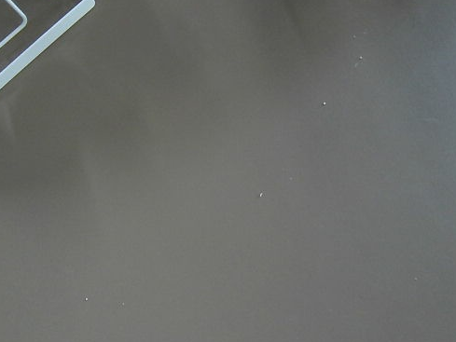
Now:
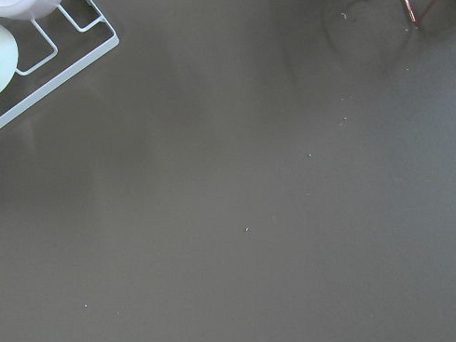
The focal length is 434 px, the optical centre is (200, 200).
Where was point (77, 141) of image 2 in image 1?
[59, 118]
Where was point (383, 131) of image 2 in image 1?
[406, 67]
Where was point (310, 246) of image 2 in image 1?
[336, 207]
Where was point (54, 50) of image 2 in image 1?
[23, 20]
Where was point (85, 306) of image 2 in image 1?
[85, 301]
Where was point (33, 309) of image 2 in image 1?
[28, 311]
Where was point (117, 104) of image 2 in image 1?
[100, 72]
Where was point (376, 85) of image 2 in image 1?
[392, 15]
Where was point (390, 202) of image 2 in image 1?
[423, 147]
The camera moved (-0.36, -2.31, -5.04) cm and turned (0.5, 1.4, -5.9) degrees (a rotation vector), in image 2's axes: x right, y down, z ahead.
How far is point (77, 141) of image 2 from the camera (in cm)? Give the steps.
Match in image 1: (59, 118)
Lens distortion: small
Without the rotation = (59, 118) rotated by (-0.5, -1.4, 5.9) degrees = (57, 107)
Parallax in y = 107 − 141 = -34 px
Pixels from centre = 107 − 200 = -93 px
Depth = (focal length × move down − pixels from centre × move ahead) / parallax = (434 × (-2.31) − (-93) × (-5.04)) / (-34) = (-1002.54 − 468.72) / (-34) = -1471.26 / (-34) = 43.3 cm
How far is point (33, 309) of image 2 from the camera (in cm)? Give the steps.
Match in image 1: (28, 311)
Lens distortion: small
Without the rotation = (28, 311) rotated by (-0.5, -1.4, 5.9) degrees = (4, 297)
Parallax in x = 4 − 33 = -29 px
Pixels from centre = 4 − 200 = -196 px
Depth = (focal length × move right − pixels from centre × move ahead) / parallax = (434 × (-0.36) − (-196) × (-5.04)) / (-29) = (-156.24 − 987.84) / (-29) = -1144.08 / (-29) = 39.5 cm
